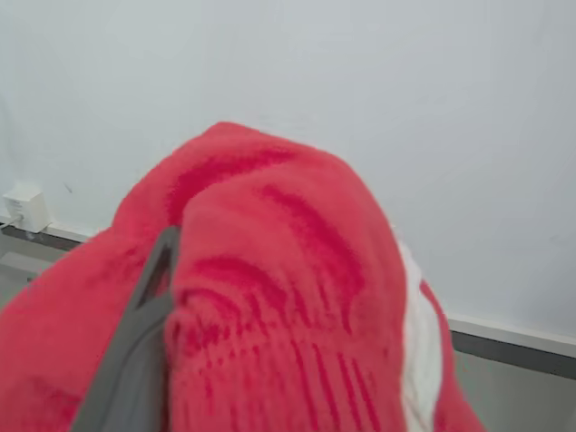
Query: Between pixel (258, 157) and pixel (402, 78), what's closest to the camera? Format: JSON
Result: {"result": "pixel (258, 157)"}
Query: Along the viewing direction, how far away is pixel (388, 103)? (in mm) Format: JSON
Result: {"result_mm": 586}
Query: Pixel (435, 152) — depth? (in mm) Format: JSON
Result: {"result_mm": 598}
